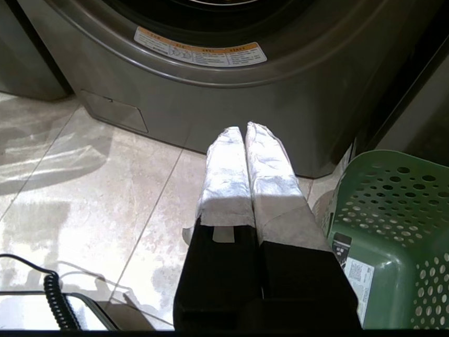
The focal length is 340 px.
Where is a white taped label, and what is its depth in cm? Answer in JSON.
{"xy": [246, 55], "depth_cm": 56.2}
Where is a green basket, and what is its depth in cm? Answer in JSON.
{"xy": [441, 227], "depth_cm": 61.3}
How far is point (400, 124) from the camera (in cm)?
55.1
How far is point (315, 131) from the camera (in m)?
0.63
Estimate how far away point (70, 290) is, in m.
0.72
